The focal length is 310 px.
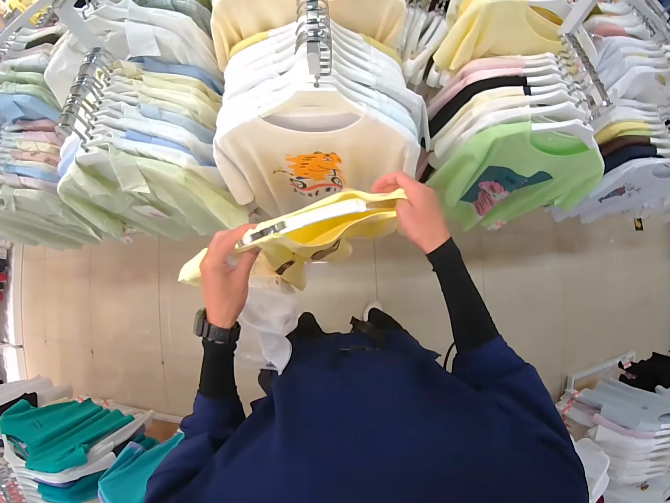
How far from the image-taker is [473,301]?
40.8 cm

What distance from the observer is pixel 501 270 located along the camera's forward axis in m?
1.576

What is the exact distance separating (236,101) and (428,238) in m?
0.444

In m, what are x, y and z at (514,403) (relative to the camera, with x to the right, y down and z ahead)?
(0.210, 0.176, 0.281)

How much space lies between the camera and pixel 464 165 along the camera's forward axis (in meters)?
0.631

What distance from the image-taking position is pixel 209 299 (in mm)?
375

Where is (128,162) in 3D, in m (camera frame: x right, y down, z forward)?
(-0.406, -0.176, 0.488)

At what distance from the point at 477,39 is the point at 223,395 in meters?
0.825

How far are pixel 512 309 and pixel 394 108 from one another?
163.2 cm

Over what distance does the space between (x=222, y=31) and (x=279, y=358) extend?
694 millimetres

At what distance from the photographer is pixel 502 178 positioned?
2.405 feet

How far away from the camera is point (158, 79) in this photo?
0.526 metres

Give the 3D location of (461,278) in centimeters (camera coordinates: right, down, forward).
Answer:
(17.8, 3.8, 40.7)

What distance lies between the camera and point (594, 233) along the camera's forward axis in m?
1.708

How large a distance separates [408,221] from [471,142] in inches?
13.25

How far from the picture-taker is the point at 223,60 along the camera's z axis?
0.600 meters

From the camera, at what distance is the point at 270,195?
2.668 ft

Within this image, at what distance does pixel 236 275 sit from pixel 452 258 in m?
0.292
